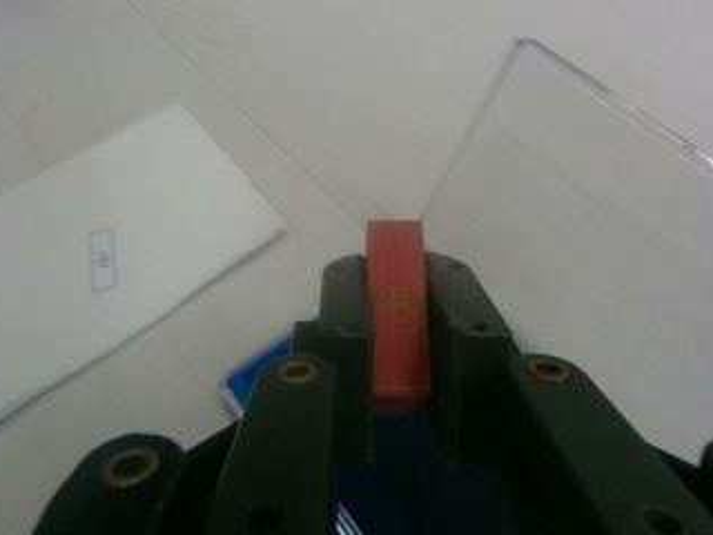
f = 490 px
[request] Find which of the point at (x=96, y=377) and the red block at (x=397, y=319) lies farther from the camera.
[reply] The point at (x=96, y=377)
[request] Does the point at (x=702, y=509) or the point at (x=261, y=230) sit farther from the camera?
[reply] The point at (x=261, y=230)
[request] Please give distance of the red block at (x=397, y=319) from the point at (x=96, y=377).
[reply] Approximately 13.9 cm
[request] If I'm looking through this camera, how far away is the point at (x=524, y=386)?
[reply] Approximately 6.8 cm
